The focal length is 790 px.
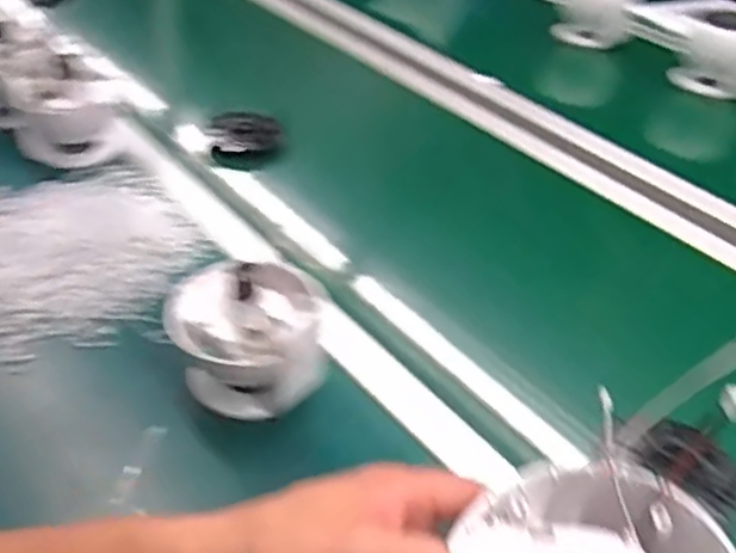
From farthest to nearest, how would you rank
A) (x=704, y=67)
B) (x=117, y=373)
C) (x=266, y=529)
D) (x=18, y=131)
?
(x=704, y=67), (x=18, y=131), (x=117, y=373), (x=266, y=529)

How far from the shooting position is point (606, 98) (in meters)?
1.429

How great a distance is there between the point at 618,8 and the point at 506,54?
22.0 cm

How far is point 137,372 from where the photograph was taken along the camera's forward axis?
67.8 cm

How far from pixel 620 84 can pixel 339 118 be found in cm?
52.0

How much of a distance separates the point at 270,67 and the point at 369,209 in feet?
1.168

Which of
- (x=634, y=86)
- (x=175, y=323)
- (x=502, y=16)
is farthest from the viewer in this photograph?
(x=502, y=16)

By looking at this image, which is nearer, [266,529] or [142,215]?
[266,529]

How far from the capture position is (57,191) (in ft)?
2.736

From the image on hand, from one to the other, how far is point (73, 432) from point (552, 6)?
1160 mm

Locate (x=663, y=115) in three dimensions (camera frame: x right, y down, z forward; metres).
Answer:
(0.485, -0.264, 1.324)

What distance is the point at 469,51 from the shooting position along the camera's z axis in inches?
62.13

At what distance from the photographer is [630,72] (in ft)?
4.515

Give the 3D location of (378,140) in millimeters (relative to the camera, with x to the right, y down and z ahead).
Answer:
(20, -267, 1561)

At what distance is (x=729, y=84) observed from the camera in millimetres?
1220

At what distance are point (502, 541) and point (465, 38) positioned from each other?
1372 mm

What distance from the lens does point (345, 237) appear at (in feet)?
5.578

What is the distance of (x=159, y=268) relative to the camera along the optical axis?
2.479 ft

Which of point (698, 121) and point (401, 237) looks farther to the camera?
point (401, 237)

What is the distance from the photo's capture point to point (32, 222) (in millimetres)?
784

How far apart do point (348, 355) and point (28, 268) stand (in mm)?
321

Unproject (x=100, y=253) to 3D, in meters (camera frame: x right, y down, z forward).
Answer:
(-0.258, -0.022, 0.753)

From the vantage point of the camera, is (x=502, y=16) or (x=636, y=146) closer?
(x=636, y=146)
